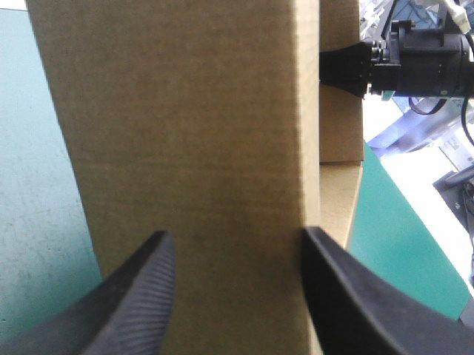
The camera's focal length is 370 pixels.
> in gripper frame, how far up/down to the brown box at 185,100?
up 49 millimetres
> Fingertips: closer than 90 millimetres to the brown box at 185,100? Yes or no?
yes
